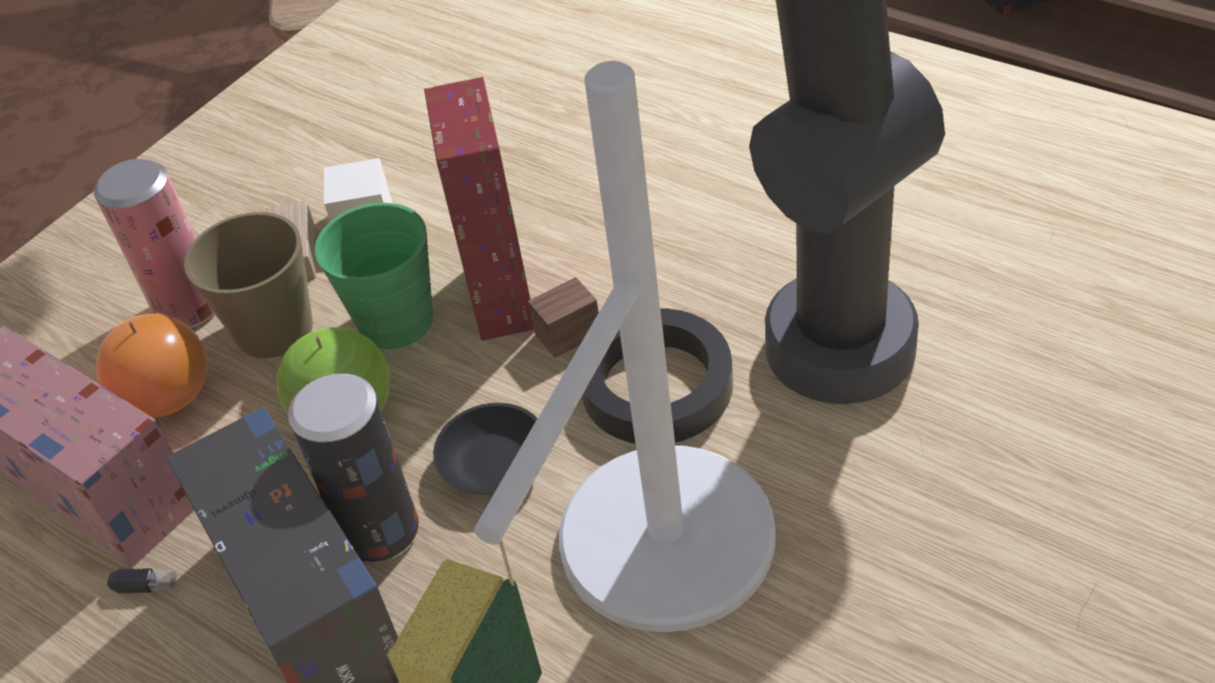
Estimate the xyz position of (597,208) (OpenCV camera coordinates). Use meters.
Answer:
(-0.008, -0.108, 1.108)

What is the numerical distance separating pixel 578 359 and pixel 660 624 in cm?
23.7

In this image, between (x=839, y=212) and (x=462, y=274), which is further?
(x=462, y=274)

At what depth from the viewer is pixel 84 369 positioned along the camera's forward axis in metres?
1.04

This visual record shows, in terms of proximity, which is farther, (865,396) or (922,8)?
(922,8)

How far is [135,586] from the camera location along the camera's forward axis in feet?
2.91

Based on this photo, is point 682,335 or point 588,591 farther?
point 682,335

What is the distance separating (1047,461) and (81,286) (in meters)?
0.76

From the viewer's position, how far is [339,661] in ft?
2.57

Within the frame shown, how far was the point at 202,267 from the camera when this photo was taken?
1.01 metres

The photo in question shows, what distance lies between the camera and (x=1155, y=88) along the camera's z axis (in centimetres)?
218.1

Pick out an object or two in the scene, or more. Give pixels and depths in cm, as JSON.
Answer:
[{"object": "block", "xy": [563, 316], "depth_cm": 97.8}, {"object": "box", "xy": [287, 555], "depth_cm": 78.2}]

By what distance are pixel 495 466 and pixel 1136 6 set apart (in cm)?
157.9

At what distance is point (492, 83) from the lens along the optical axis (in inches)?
48.82

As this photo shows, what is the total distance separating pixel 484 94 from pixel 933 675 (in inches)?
18.83

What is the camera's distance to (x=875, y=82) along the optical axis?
78.3 centimetres

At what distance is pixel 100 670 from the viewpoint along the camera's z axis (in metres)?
0.86

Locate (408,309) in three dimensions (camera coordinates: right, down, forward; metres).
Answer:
(-0.145, -0.023, 0.994)
